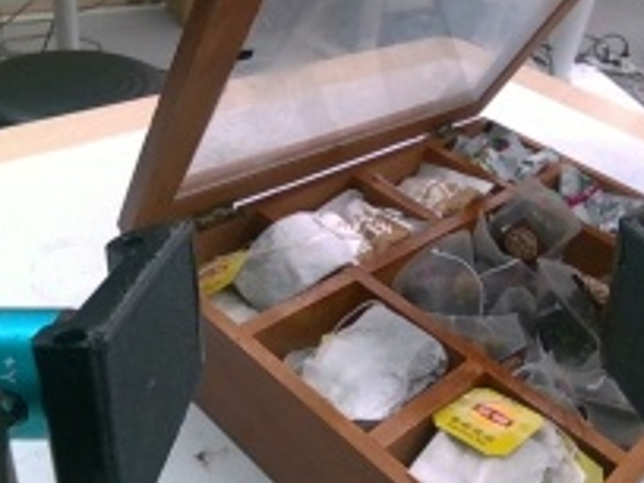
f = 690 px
depth of the spot at x=52, y=206 (inches):
15.2
proximity winner the spot at x=266, y=17 vs the spot at x=244, y=156:
spot at x=266, y=17
depth of the spot at x=598, y=206 (inches):
14.7
estimated depth of the spot at x=563, y=307 (inches):
11.8
the spot at x=402, y=310 depth estimate (inches):
10.6
distance camera to the spot at x=307, y=74 (inches):
10.6
